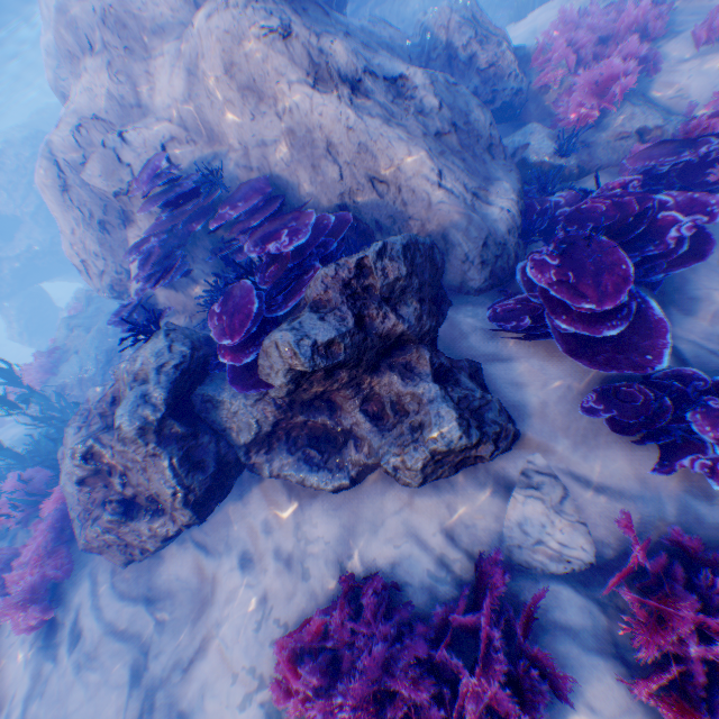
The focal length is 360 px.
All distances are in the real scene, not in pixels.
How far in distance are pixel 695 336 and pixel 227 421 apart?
18.1 feet

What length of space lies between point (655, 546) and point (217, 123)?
7.71 metres

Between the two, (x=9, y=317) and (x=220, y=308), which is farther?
(x=9, y=317)

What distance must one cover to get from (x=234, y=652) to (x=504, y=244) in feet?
19.5

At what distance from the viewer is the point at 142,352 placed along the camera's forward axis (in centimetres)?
443

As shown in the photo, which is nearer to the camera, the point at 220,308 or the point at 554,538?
the point at 554,538

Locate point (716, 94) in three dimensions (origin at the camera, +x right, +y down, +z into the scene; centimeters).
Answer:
(562, -417, 567)

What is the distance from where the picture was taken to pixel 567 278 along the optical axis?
3.54m

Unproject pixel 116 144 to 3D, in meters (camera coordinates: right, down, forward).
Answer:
(-4.11, -3.63, 6.07)

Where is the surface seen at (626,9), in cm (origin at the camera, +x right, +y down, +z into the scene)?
(495, -649, 667)

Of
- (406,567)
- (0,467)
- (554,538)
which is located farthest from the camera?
(0,467)

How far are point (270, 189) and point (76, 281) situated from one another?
2917 cm

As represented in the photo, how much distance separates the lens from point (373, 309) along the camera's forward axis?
134 inches

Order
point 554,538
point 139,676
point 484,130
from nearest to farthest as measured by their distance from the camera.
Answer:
point 554,538
point 139,676
point 484,130

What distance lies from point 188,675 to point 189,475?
2.33 metres

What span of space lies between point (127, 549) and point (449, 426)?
4957 mm

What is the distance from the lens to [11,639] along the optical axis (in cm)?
594

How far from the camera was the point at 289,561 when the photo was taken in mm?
4371

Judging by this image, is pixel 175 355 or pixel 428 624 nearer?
pixel 428 624

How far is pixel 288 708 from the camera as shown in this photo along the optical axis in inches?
138

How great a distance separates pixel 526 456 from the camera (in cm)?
366

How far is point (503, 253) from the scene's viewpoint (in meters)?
4.74

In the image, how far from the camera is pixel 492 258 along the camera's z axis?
471cm
